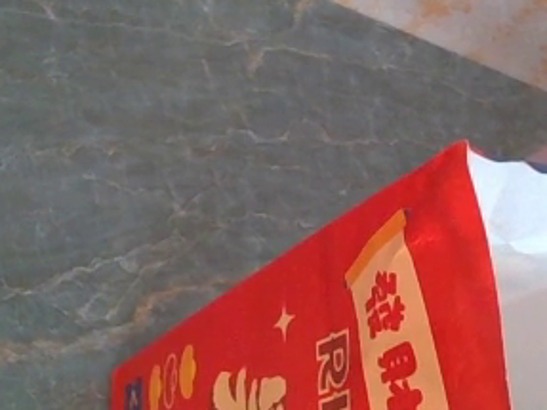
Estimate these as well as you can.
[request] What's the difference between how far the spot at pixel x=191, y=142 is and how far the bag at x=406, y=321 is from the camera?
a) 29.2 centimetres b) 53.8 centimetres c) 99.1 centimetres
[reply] a
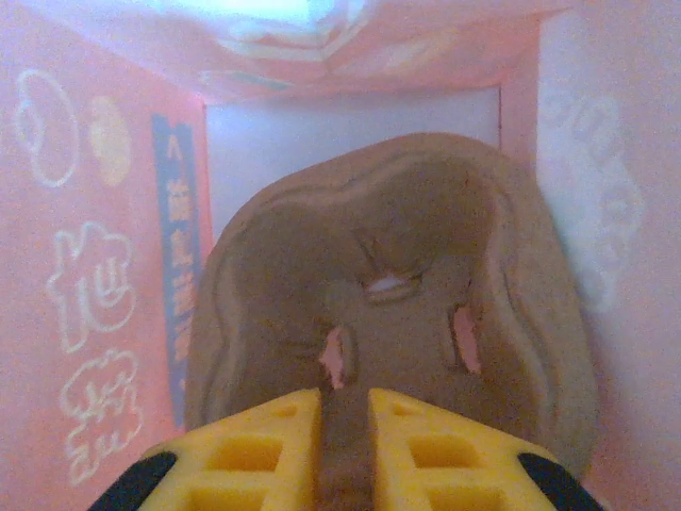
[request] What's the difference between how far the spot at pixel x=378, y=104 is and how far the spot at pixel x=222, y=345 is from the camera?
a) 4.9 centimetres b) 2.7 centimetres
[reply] a
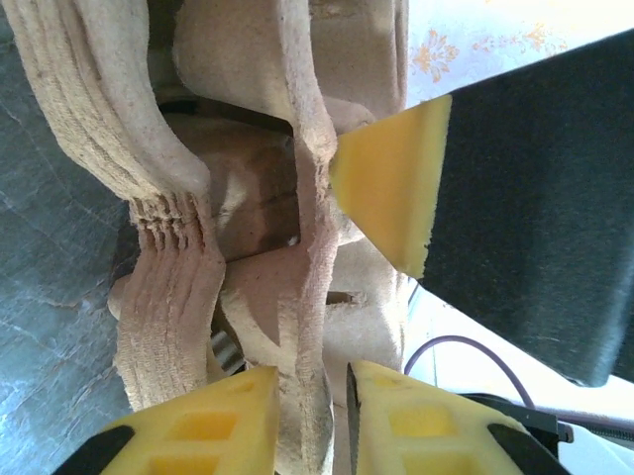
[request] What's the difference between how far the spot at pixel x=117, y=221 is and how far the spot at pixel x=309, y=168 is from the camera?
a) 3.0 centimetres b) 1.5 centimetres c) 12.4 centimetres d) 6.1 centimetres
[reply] d
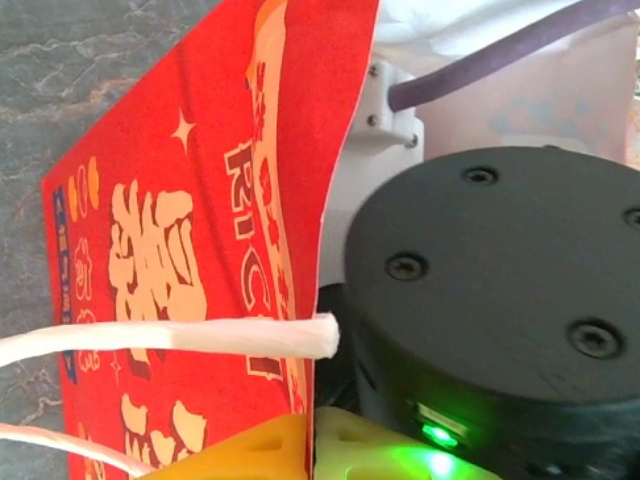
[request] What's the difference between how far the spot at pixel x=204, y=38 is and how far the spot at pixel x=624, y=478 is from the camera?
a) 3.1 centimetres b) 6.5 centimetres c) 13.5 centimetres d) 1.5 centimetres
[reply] b
